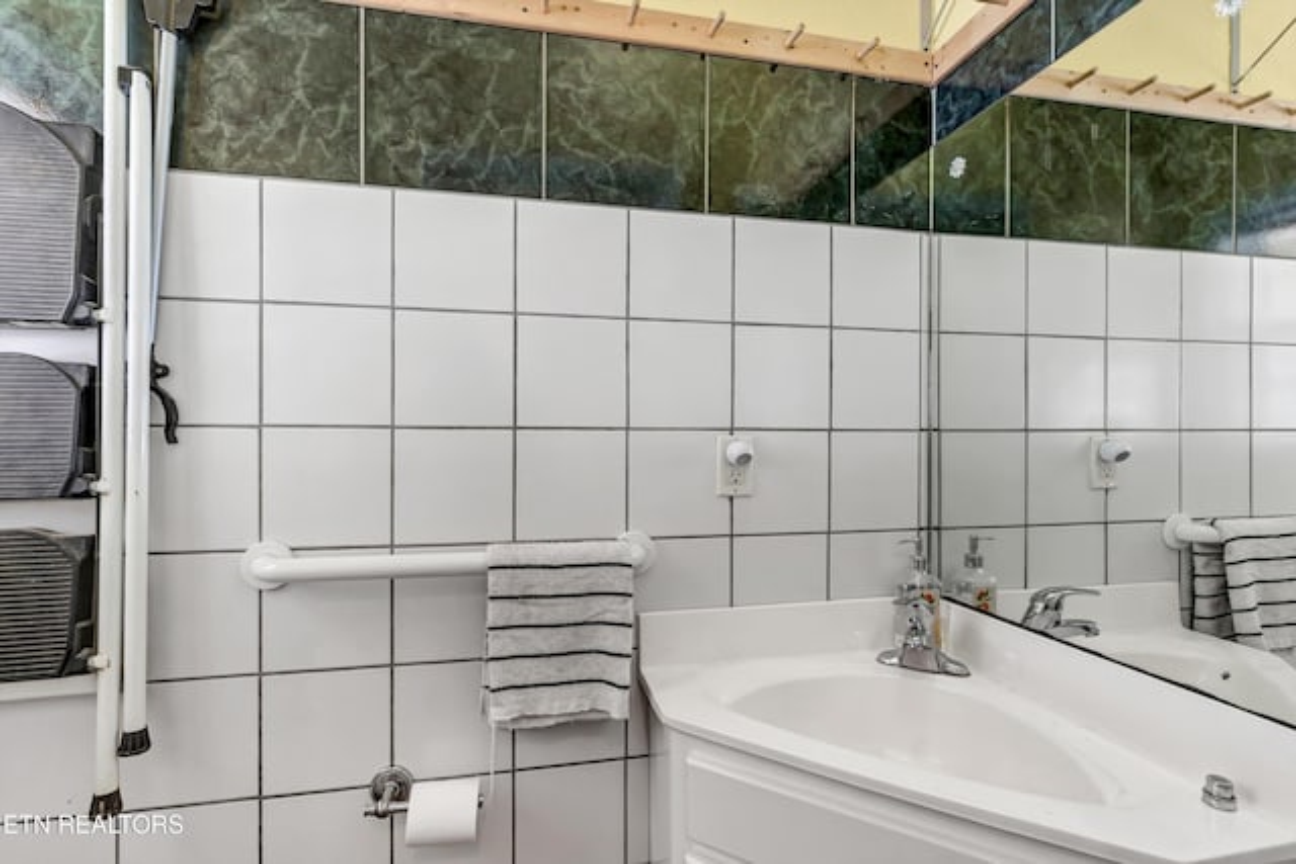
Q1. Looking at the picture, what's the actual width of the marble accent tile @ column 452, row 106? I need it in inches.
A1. 12.8 inches wide.

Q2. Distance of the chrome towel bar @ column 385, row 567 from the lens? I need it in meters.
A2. The depth is 1.139 meters.

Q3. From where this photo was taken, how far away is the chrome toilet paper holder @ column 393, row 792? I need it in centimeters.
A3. It's roughly 119.4 centimeters from the lens.

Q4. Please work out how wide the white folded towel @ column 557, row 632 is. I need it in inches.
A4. I'd say 9.2 inches.

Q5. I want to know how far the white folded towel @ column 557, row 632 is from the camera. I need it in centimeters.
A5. I'd say 118.5 centimeters.

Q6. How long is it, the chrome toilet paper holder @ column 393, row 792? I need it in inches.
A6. close to 7.2 inches

